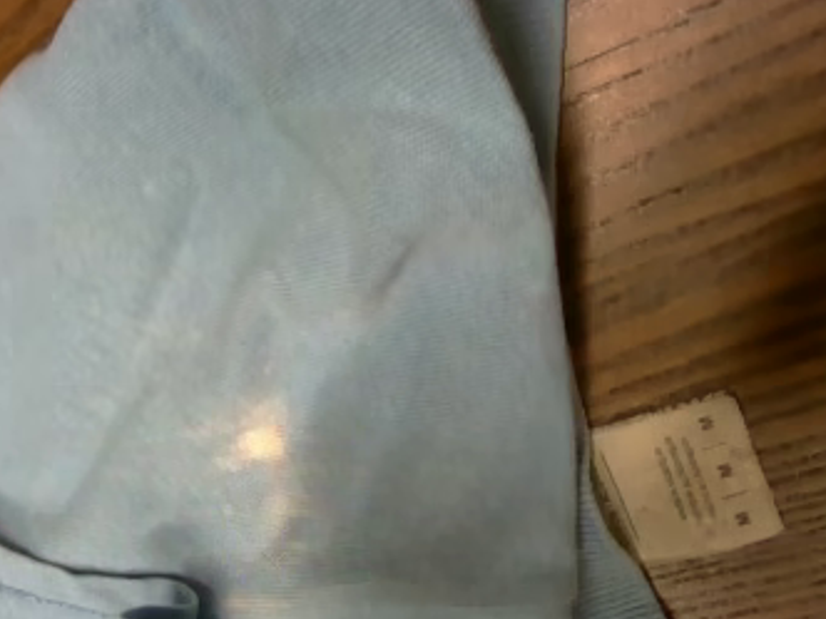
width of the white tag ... 2.5 centimeters
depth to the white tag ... 13.6 centimeters
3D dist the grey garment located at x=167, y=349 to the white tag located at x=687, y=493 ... 9.9 centimeters
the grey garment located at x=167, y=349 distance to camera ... 15.7 centimeters
